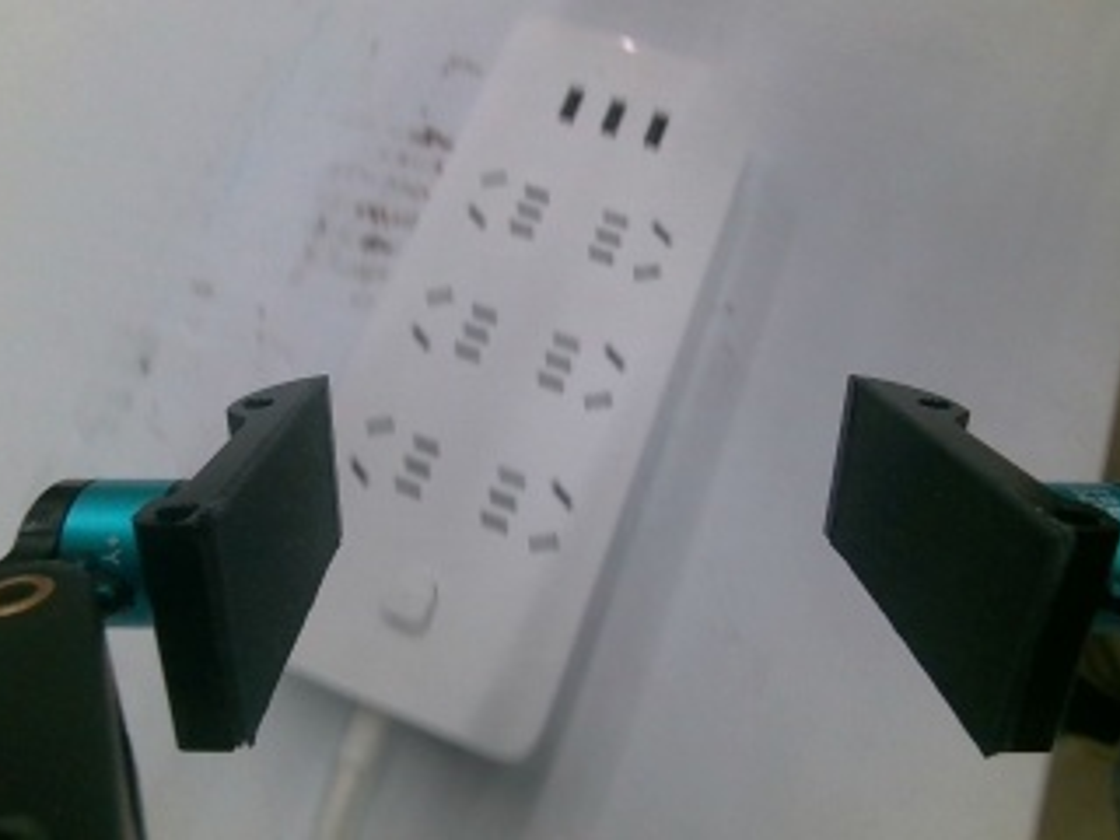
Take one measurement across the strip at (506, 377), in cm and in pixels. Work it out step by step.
Physical size ≈ 8.5 cm
Edge pixels: (367, 327), (650, 429)
Size in pixels = √((650 - 367)² + (429 - 327)²) = 301 px
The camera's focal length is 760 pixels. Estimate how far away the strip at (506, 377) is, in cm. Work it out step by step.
Depth = focal length × physical size / size in pixels = 760 × 8.5 / 301 = 21.5 cm
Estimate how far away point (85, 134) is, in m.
0.277
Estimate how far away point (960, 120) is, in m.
0.263
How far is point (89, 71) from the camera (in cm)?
28.6
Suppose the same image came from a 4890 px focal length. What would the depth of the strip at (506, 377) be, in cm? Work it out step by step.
Depth = focal length × physical size / size in pixels = 4890 × 8.5 / 301 = 138.1 cm
